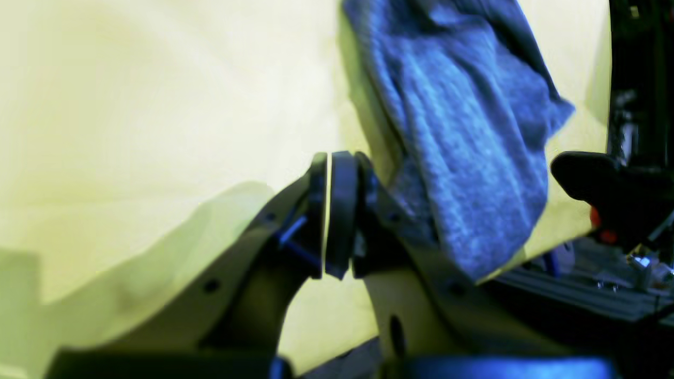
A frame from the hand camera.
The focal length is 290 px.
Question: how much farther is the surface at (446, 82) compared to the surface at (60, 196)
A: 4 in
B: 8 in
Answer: A

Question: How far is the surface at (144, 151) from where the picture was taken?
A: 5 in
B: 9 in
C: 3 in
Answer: A

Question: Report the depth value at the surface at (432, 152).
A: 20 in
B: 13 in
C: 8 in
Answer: C

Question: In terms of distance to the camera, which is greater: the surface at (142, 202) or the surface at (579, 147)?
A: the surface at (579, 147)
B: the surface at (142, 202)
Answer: A

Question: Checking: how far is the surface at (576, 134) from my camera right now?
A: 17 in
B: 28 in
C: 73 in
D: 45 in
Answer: A

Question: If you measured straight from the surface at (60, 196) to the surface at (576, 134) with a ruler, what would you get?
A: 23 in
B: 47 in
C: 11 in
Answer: A

